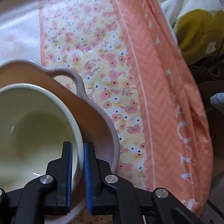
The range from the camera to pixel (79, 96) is 122 mm.
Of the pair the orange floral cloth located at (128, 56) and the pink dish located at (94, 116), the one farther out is the orange floral cloth.
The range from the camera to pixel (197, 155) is 153 mm.
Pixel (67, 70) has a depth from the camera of 123 mm.
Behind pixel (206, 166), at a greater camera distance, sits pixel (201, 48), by 250 mm.
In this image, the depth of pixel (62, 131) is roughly 134 mm.
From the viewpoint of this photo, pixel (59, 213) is 62 mm away.
